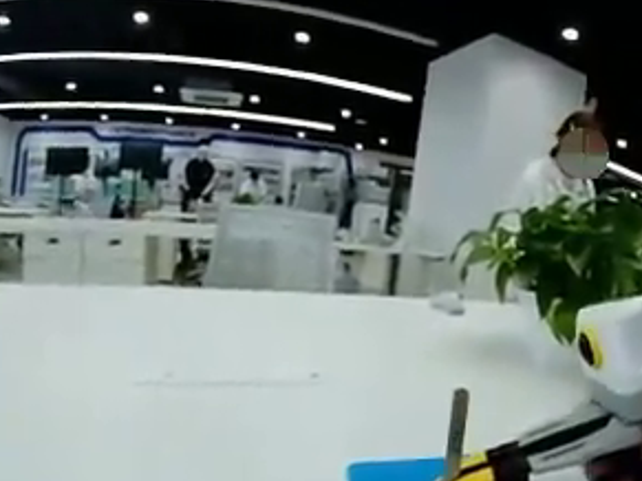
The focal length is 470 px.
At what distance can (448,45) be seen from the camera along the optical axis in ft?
12.507

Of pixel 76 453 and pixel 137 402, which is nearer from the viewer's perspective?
pixel 76 453

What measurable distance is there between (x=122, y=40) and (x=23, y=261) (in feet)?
9.498

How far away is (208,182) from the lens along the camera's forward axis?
16.939 ft

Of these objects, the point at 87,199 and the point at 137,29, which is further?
the point at 87,199

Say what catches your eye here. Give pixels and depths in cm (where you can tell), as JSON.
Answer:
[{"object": "thin tweezers", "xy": [457, 424]}, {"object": "white table", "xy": [69, 444], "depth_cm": 35.8}]

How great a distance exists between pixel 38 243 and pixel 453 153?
2.833 metres

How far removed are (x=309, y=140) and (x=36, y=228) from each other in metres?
3.481

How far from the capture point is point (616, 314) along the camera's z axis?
0.214m

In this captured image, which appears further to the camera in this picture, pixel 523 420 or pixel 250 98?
pixel 250 98

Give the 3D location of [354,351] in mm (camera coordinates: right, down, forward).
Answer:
(52, 180, 737)

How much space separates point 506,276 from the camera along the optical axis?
2.611 ft

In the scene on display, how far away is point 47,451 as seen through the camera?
0.339 m

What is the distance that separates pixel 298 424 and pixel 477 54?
3.389m

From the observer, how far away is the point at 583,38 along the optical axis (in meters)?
2.962

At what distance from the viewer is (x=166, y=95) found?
5130 mm

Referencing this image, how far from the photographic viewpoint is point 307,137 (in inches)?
210.19

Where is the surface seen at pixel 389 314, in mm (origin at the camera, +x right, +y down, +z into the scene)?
(155, 168, 1041)
